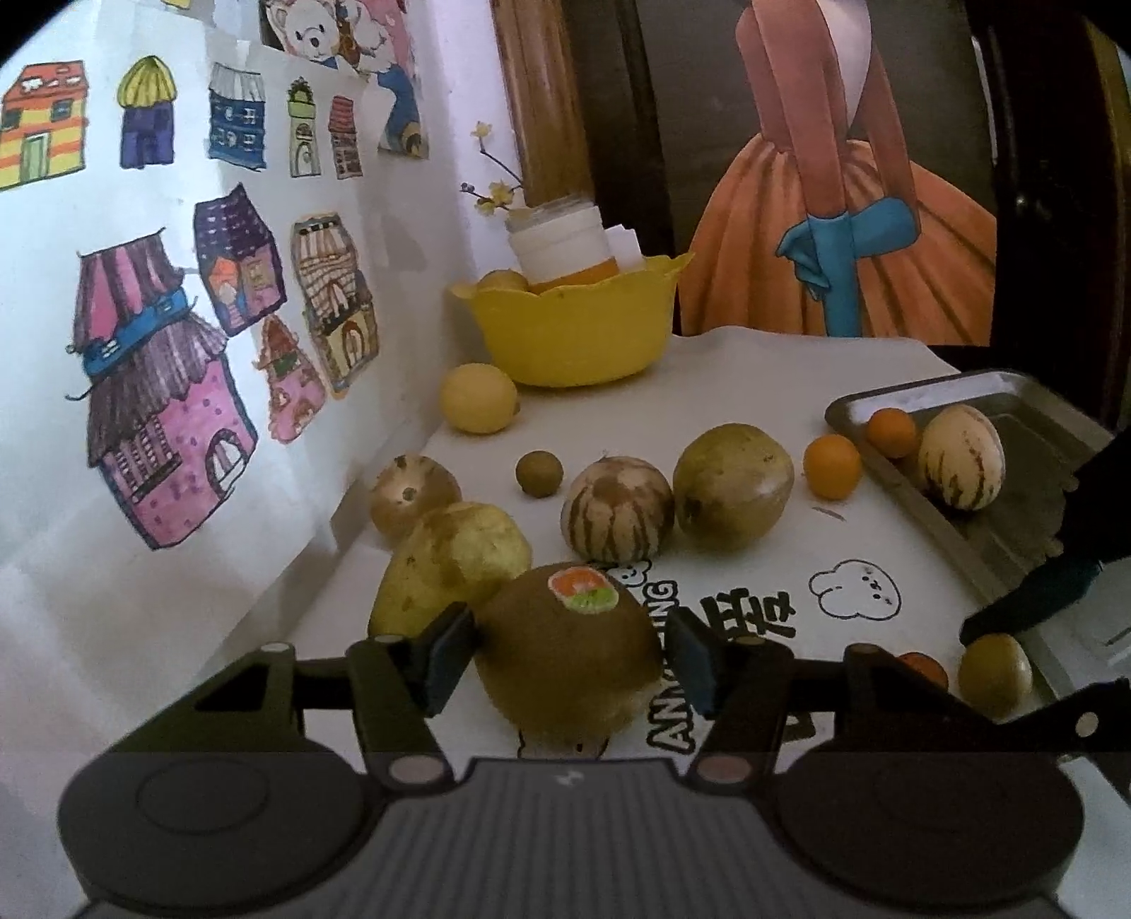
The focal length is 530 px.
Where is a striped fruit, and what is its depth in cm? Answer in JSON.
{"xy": [618, 512], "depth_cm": 22.1}
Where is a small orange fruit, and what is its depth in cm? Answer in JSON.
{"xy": [830, 461], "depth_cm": 24.7}
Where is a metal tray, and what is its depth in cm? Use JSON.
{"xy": [999, 543], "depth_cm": 19.6}
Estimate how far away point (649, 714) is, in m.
0.166
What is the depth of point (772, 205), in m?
0.662
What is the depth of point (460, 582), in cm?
18.3
